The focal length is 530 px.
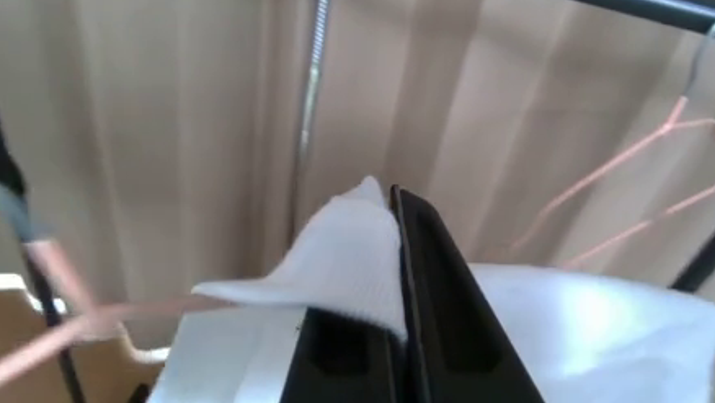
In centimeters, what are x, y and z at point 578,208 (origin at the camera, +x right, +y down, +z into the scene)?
(30.6, 1.0, 73.7)

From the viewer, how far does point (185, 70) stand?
735 mm

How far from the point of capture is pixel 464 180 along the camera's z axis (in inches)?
29.75

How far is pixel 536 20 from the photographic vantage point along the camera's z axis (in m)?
0.599

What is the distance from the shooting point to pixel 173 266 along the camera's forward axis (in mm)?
1041

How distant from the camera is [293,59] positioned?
69.1cm

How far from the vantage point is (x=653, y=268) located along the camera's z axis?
30.34 inches

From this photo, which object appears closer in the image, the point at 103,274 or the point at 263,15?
the point at 263,15

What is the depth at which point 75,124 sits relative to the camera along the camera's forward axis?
2.717 feet

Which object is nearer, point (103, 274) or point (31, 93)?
point (31, 93)

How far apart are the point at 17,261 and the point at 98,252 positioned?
0.279 meters

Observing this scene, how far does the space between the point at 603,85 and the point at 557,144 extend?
93 millimetres

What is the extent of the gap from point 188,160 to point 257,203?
0.128 metres

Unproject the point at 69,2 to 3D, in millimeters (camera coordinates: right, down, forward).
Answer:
(-381, -263, 696)

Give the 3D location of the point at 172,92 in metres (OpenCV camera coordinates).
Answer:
(-0.269, -0.158, 0.764)

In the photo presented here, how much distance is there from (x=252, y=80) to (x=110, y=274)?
627 mm

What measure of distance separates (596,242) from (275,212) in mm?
499

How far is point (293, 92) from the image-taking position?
2.369 ft

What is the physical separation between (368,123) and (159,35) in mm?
303

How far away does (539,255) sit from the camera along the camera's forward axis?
2.677 feet

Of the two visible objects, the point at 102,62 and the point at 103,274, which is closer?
the point at 102,62
